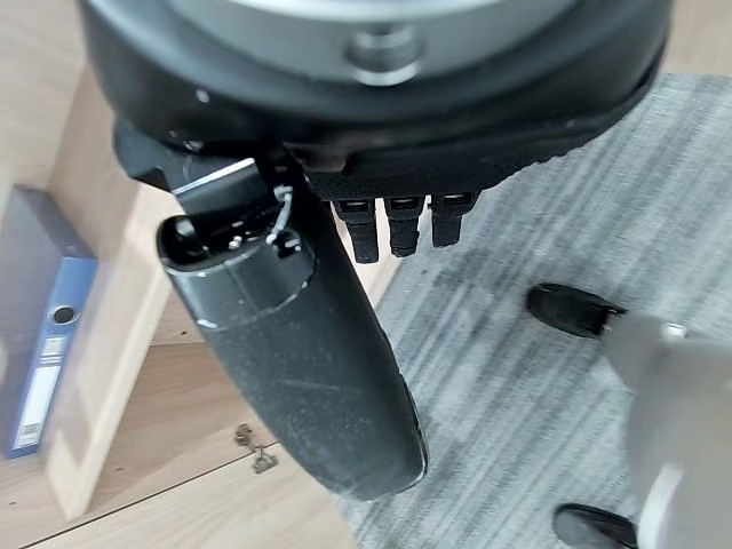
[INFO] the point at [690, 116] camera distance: 0.481m
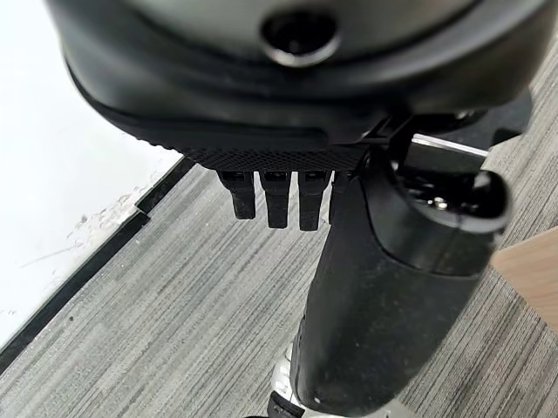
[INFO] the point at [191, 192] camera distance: 0.759m
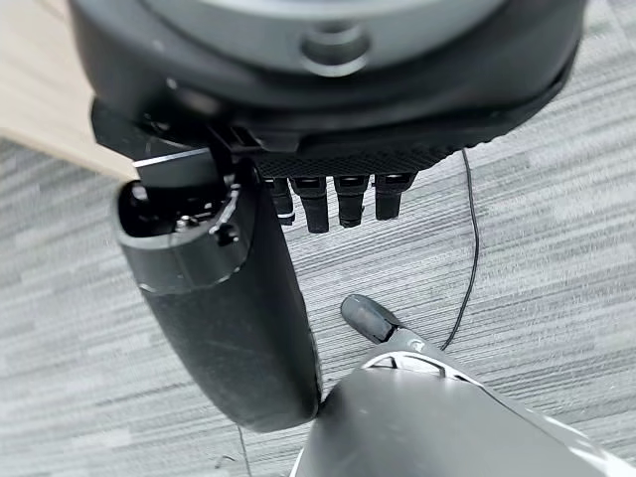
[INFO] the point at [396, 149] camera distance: 0.069m
